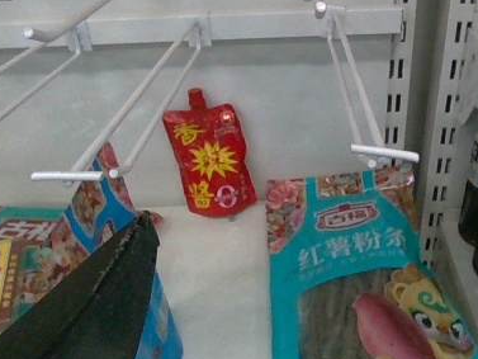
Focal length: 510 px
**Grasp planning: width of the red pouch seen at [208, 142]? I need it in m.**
It measures about 0.090 meters.

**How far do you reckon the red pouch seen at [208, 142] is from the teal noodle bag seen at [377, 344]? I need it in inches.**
They're about 12.6 inches apart.

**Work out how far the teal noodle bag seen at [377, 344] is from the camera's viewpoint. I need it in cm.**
Maybe 45.2 centimeters.

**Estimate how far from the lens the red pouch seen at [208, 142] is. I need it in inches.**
The red pouch seen at [208, 142] sits about 25.4 inches away.

